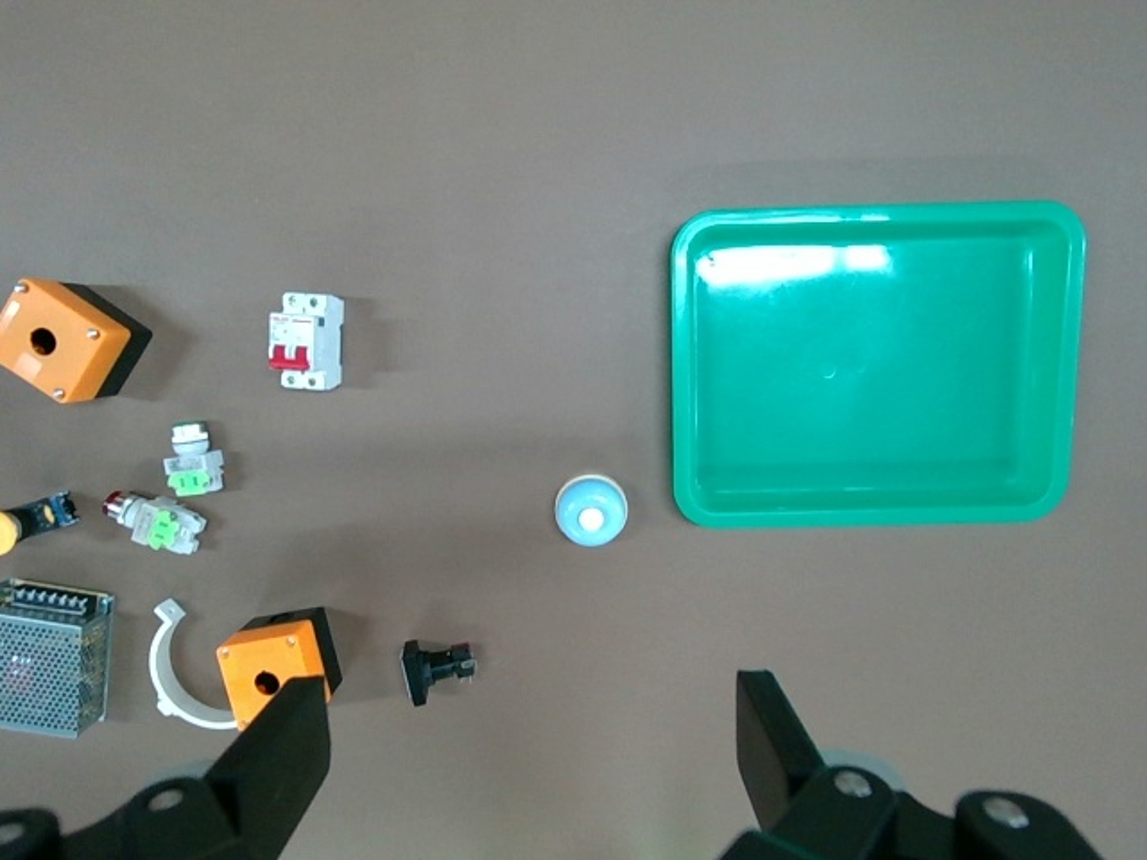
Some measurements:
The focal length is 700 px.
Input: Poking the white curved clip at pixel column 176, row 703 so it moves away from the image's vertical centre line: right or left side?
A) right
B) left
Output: A
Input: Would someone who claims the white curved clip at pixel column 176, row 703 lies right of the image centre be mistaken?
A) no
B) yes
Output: B
